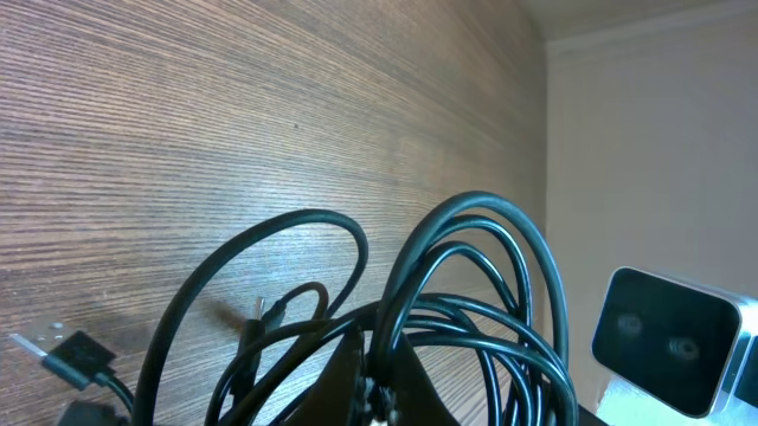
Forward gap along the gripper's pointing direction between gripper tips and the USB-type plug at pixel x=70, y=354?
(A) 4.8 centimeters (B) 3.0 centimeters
A
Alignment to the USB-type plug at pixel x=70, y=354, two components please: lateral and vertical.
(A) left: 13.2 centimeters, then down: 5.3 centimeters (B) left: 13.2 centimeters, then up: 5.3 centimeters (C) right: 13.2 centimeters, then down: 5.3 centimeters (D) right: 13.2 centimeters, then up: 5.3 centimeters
A
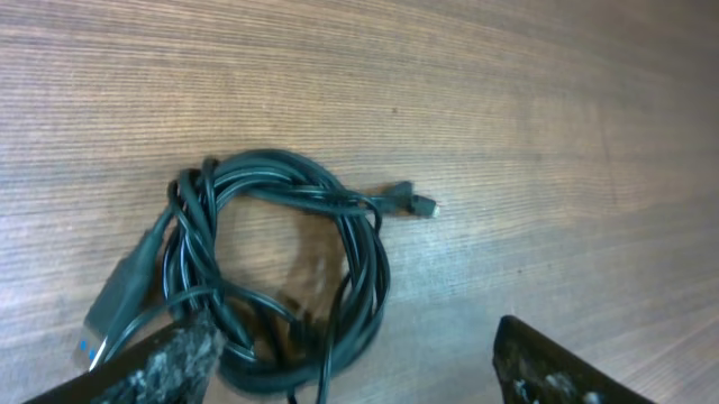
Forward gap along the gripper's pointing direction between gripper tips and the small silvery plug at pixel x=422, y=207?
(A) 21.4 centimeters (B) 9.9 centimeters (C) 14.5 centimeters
B
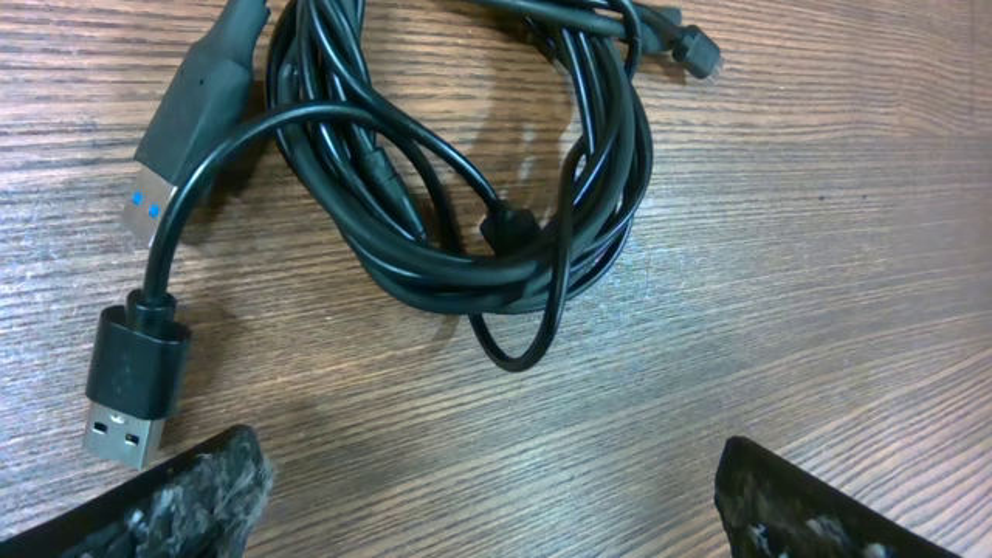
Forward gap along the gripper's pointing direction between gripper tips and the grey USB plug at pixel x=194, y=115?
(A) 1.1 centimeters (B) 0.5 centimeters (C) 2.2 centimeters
C
